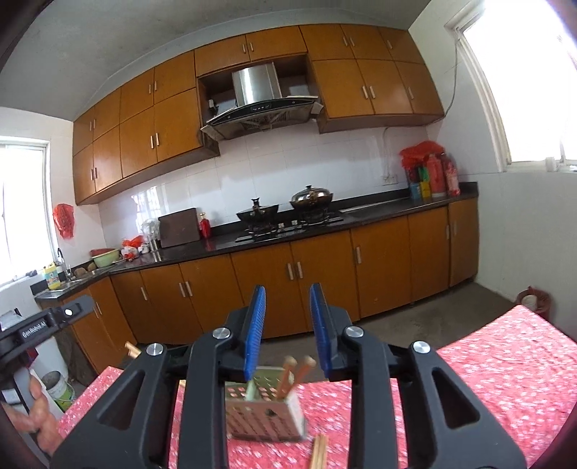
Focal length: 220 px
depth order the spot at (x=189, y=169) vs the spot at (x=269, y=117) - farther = spot at (x=189, y=169)
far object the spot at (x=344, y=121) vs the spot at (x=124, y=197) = spot at (x=124, y=197)
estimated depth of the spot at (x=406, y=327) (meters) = 1.29
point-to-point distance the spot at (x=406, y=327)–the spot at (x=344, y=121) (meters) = 1.57
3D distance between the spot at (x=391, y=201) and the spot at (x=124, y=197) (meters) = 2.63
